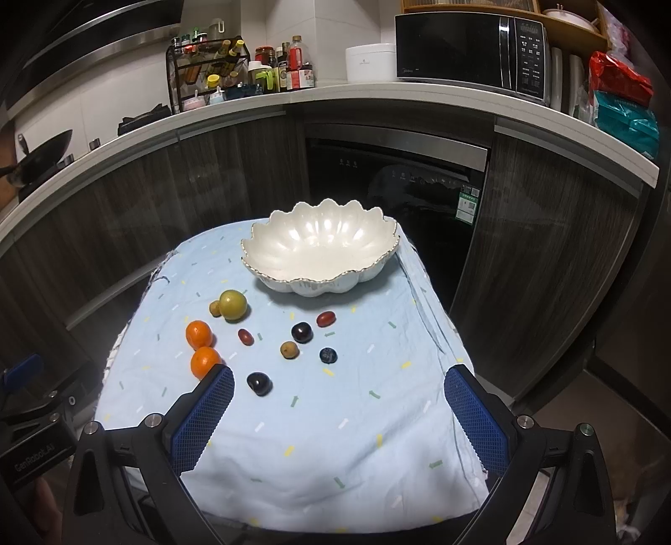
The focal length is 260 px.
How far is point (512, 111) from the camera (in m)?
0.27
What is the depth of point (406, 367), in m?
0.31
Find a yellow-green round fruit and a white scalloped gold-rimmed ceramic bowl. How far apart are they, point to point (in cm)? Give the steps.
Yellow-green round fruit: pixel (231, 301), depth ≈ 36.8 cm
White scalloped gold-rimmed ceramic bowl: pixel (308, 250), depth ≈ 51.6 cm
Offset in the image plane ≈ 14.0 cm
Depth offset = 51.6 − 36.8 = 14.8 cm
Straight-line distance = √(offset in the image plane² + depth offset²) = √(14.0² + 14.8²) = 20.4 cm
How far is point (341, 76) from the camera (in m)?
0.74
